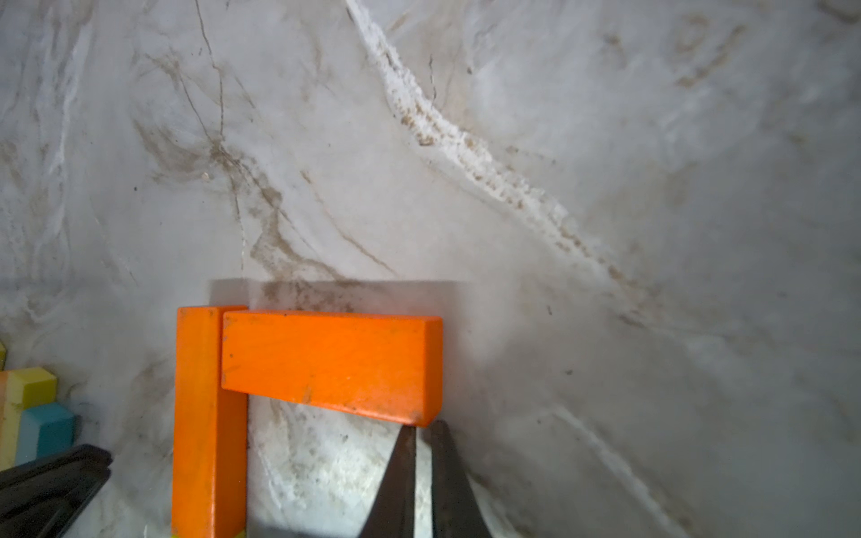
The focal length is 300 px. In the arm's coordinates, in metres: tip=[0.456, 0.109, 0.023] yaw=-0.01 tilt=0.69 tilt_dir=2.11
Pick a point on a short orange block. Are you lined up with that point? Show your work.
Short orange block: at (330, 361)
Spot straight below the gripper: (426, 438)
Gap right in the image ≈ -0.030 m
Gap up in the image ≈ 0.022 m
Image right, in the arm's axes = (cos(yaw), sin(yaw)) = (cos(-0.01), sin(-0.01)) = (1.000, -0.010)
Image up, in the arm's axes = (-sin(yaw), cos(yaw)) = (0.010, 1.000)
Move = gap right × image right + gap up × image up = -0.030 × (1.000, -0.010) + 0.022 × (0.010, 1.000) = (-0.030, 0.022) m
New position = tip + move = (0.456, 0.109) + (-0.030, 0.022) = (0.426, 0.131) m
Distance to move = √((-0.030)² + 0.022²) = 0.037 m
Lined up (within 0.02 m)? 0.037 ≥ 0.02, so no
